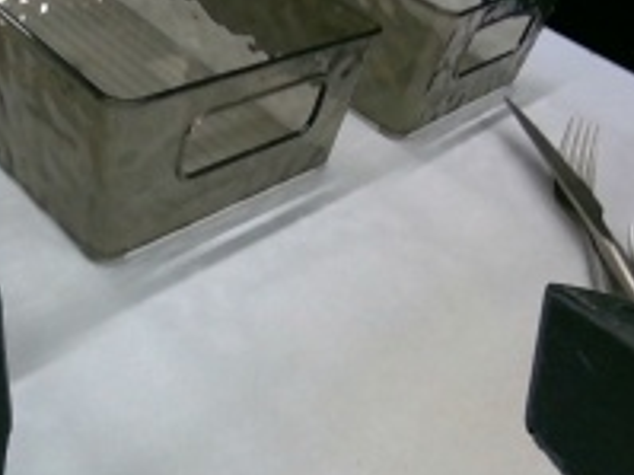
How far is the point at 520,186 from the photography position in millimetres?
410

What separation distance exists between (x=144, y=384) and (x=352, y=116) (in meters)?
0.231

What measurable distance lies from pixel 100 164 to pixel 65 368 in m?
0.073

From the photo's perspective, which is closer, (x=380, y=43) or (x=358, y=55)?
(x=358, y=55)

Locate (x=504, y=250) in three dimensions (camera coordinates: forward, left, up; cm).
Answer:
(36.1, -9.1, -0.7)

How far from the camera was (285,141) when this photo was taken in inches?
12.57

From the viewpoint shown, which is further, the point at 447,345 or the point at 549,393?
the point at 447,345

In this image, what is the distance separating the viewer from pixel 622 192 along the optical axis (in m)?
0.438

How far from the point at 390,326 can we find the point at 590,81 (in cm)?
34.2

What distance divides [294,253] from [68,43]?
0.629ft

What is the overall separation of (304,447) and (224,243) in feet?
0.335

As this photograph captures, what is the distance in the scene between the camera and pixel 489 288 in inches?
13.15

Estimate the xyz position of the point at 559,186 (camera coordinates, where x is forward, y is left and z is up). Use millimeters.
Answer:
(415, -134, 28)

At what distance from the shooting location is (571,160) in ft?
1.470

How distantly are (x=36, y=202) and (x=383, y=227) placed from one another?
163 mm

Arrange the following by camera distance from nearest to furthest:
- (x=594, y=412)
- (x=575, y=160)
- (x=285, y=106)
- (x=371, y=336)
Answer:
(x=594, y=412), (x=371, y=336), (x=285, y=106), (x=575, y=160)

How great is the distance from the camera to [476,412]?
0.274 m

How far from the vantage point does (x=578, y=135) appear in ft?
1.559

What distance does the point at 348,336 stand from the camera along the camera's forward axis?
0.284m

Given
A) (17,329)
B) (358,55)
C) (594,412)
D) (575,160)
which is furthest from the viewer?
(575,160)

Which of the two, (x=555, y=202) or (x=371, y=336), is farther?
(x=555, y=202)

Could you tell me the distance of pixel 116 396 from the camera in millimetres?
229

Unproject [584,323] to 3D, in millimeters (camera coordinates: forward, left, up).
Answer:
(92, -33, -11)
